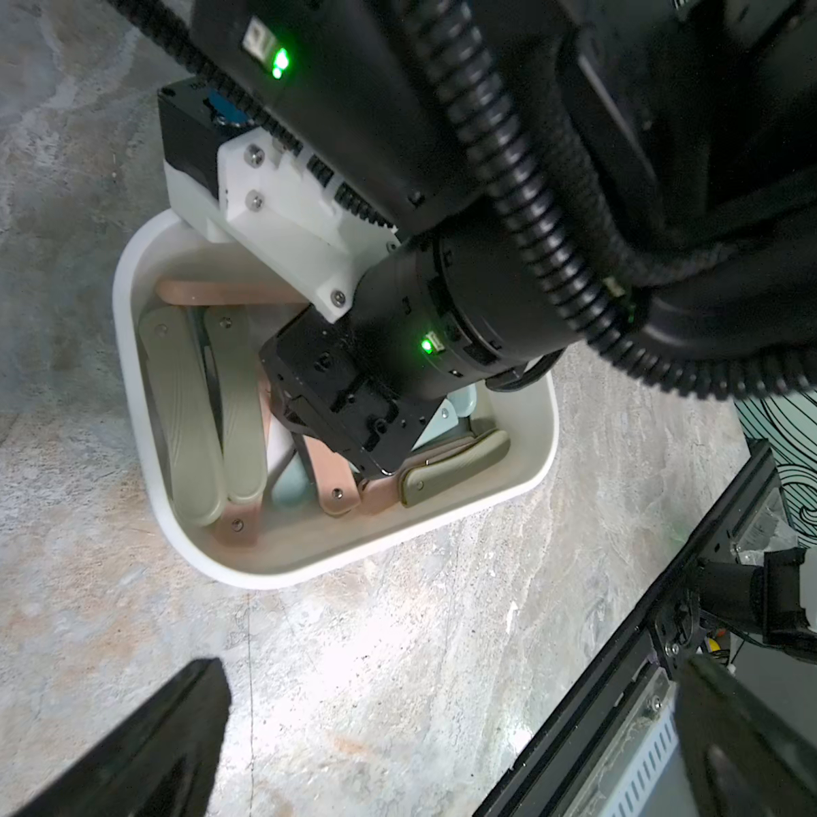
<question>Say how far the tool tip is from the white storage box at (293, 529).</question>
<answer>0.181 metres.</answer>
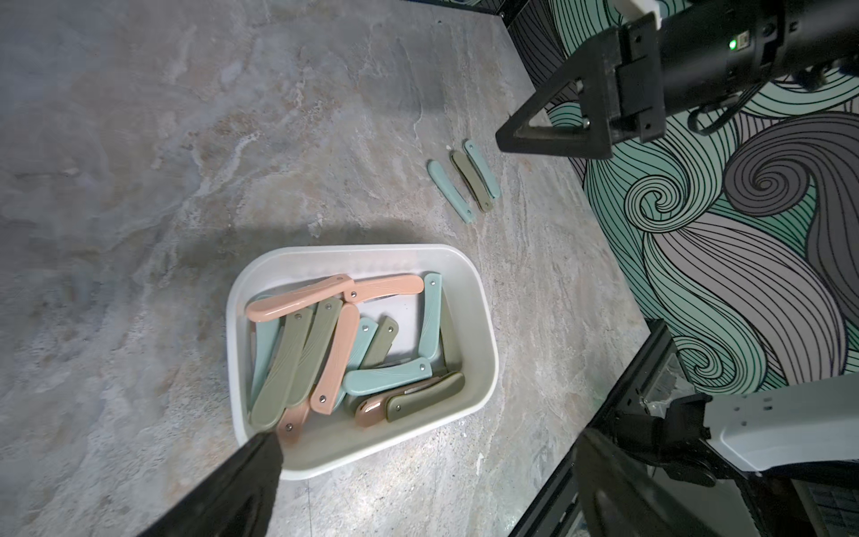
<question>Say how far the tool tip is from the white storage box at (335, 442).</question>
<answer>0.191 metres.</answer>
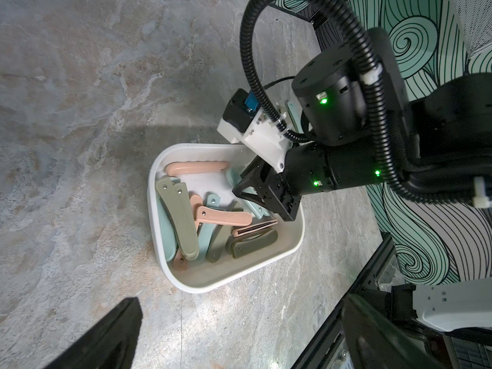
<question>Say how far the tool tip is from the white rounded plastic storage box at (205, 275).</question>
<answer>0.179 metres.</answer>
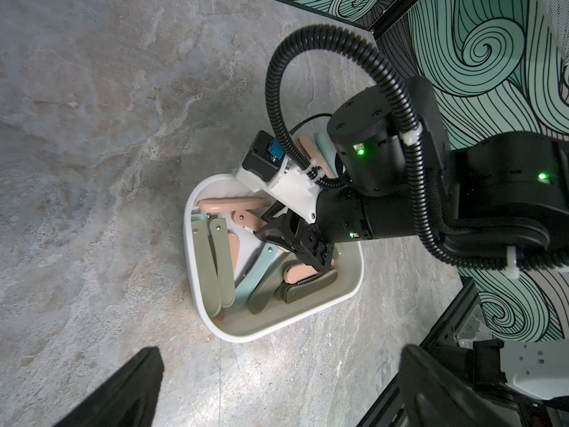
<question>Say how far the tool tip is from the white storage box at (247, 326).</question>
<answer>0.195 metres.</answer>
